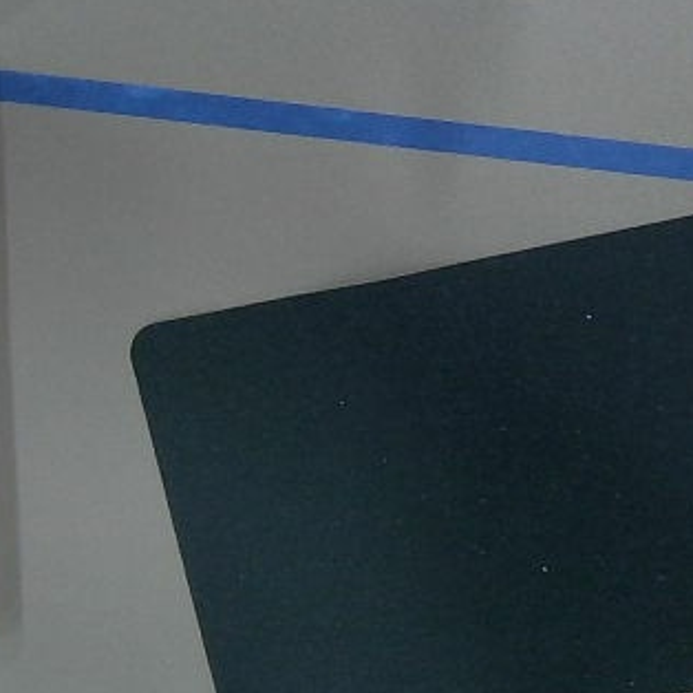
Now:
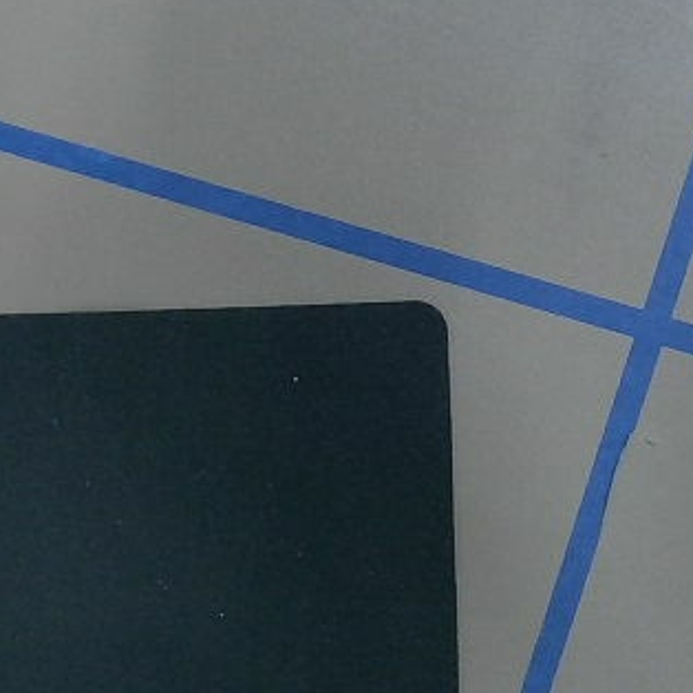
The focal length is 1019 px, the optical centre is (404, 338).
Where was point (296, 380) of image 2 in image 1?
[589, 318]
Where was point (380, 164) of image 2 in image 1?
[650, 70]
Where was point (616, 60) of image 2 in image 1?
out of view
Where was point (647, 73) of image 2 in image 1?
out of view
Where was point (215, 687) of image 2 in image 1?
[547, 641]
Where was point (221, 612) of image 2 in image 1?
[543, 566]
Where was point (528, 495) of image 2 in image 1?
out of view
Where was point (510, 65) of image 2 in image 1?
out of view
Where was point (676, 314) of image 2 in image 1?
out of view
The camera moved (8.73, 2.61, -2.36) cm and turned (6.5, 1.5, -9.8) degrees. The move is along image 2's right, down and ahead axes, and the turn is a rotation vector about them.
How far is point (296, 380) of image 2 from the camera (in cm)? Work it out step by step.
Match in image 1: (589, 318)
Lens distortion: small
Corrected for the turn = (589, 318) rotated by (-6.5, -1.5, 9.8) degrees = (553, 463)
Disparity in x = 553 − 296 = 257 px
Pixels from centre = 553 − 404 = 149 px
Depth = (focal length × move right − pixels from centre × move ahead) / disparity = (1019 × 8.73 − 149 × (-2.36)) / 257 = (8895.87 − (-351.64)) / 257 = 9247.51 / 257 = 36.0 cm
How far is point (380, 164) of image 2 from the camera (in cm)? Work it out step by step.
Match in image 1: (650, 70)
Lens distortion: small
Corrected for the turn = (650, 70) rotated by (-6.5, -1.5, 9.8) degrees = (648, 233)
Disparity in x = 648 − 380 = 268 px
Pixels from centre = 648 − 404 = 244 px
Depth = (focal length × move right − pixels from centre × move ahead) / disparity = (1019 × 8.73 − 244 × (-2.36)) / 268 = (8895.87 − (-575.84)) / 268 = 9471.71 / 268 = 35.3 cm
